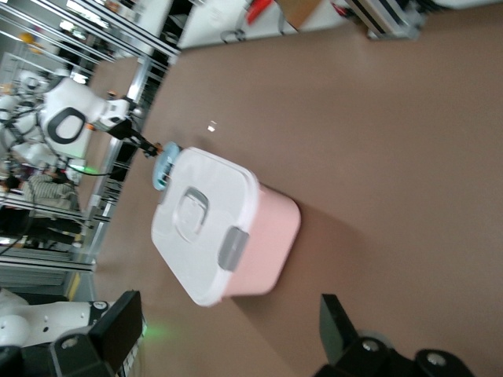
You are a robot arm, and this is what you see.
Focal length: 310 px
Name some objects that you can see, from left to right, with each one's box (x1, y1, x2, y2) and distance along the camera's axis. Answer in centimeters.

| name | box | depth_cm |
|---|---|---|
| blue round object | [152, 142, 181, 191] | 113.7 |
| pink storage box | [152, 148, 300, 306] | 49.1 |

